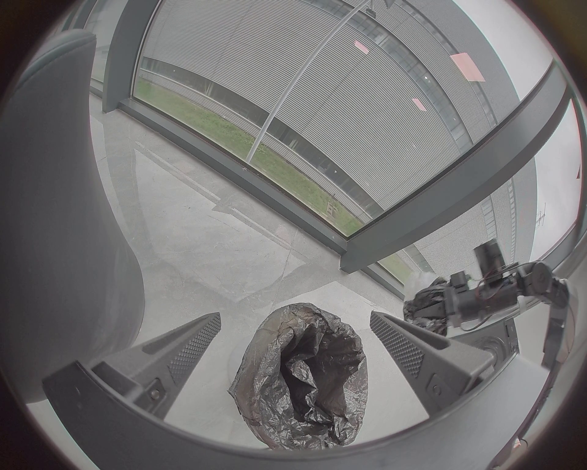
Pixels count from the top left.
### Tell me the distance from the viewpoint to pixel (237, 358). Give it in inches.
approximately 12.8 in

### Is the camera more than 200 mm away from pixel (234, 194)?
yes

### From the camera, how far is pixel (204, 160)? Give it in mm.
approximately 555 mm

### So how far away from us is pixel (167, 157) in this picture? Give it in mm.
approximately 462 mm

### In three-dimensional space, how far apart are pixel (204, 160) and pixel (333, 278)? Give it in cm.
approximately 74.4 cm

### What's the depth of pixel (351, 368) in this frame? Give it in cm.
approximately 23.6 cm

